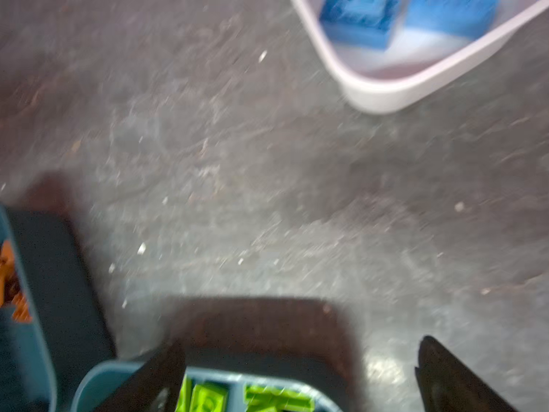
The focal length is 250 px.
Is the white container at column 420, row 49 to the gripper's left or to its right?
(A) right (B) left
A
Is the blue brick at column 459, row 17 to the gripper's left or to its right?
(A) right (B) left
A
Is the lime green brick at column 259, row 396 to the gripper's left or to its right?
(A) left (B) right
A
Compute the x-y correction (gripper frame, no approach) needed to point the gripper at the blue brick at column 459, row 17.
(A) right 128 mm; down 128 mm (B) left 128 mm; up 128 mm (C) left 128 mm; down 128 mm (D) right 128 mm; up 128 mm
D
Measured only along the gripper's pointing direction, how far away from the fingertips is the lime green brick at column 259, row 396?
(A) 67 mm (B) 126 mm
A
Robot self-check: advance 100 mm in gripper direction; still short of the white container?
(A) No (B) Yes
B
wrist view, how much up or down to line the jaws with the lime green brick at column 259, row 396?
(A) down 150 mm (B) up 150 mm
A
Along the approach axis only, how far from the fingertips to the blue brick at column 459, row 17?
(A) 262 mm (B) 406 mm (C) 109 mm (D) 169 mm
D
